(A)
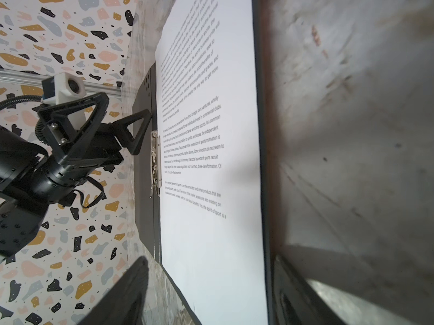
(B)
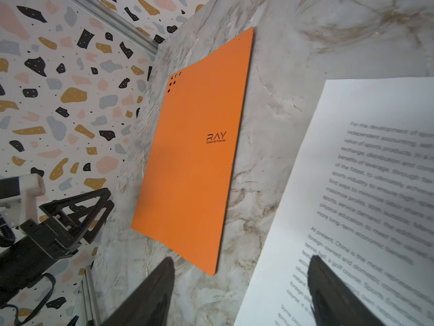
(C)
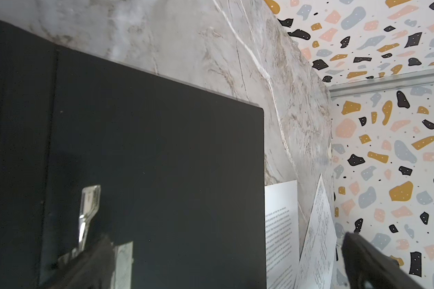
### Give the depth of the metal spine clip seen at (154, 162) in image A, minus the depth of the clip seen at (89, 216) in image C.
0.164 m

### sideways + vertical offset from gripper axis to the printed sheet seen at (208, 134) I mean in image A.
0.000 m to the left and 0.039 m up

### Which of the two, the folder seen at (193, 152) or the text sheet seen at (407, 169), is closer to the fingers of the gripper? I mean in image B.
the text sheet

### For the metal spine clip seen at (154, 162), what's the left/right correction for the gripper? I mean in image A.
0.088 m to the left

